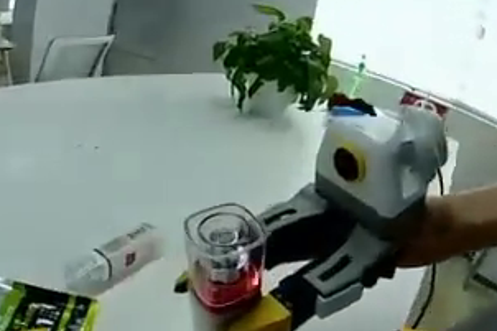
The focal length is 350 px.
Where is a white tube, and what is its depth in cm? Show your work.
Position in the image: (112, 261)
Opposite edges: (104, 244), (124, 279)
Size in the image = sqrt((124 - 104)^2 + (279 - 244)^2) = 40 px
Real size: about 4.3 cm
Distance = focal length * real size / size in the image = 350 * 4.3 / 40 = 37.6 cm
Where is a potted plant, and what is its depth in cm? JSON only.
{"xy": [275, 56], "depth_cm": 93.5}
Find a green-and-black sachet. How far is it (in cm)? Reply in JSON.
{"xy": [23, 320], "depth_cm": 26.6}
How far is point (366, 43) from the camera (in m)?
2.201
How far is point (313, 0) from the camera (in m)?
2.319
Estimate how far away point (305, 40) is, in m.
0.993
